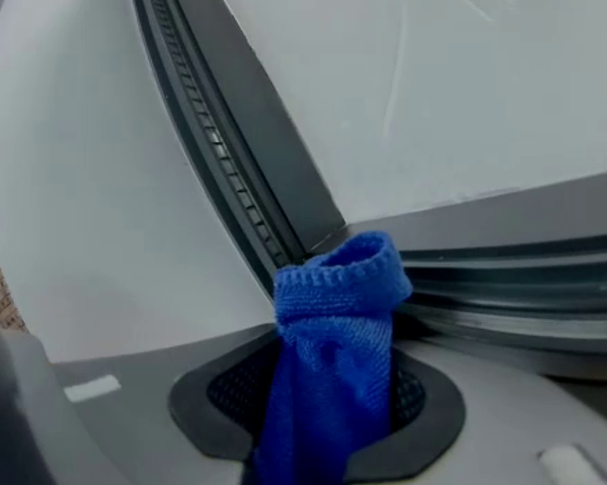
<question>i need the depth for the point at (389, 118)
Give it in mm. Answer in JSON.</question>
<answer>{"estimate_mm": 114}</answer>
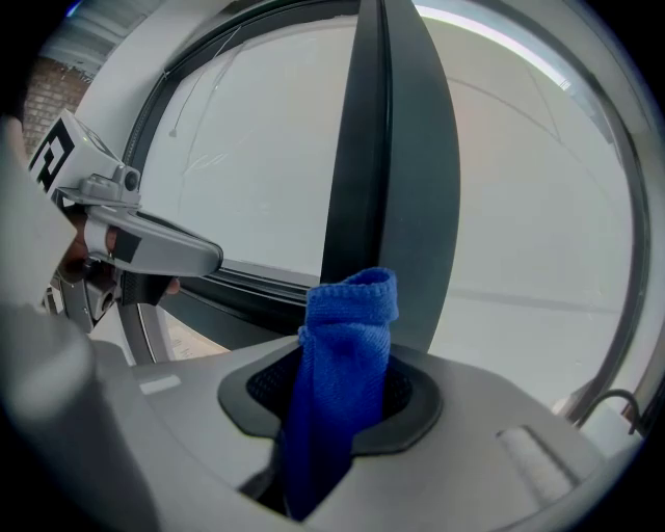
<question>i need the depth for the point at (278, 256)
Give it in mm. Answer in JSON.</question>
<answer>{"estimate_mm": 237}</answer>
